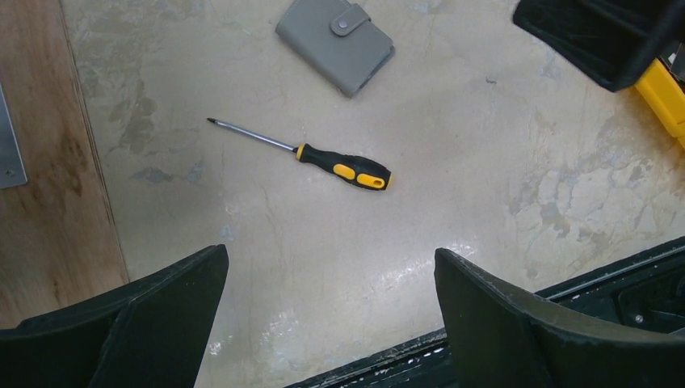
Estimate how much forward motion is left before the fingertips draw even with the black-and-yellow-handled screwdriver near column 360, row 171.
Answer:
The black-and-yellow-handled screwdriver near column 360, row 171 is 0.174m ahead.
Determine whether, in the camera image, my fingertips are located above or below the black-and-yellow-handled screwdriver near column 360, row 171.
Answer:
In the camera image, the fingertips are below the black-and-yellow-handled screwdriver near column 360, row 171.
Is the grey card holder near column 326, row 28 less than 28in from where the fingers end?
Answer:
yep
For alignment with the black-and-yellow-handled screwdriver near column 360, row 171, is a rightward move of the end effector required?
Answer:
yep
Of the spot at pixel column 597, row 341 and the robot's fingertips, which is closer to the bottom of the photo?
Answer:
The spot at pixel column 597, row 341 is closer to the bottom edge than the robot's fingertips.
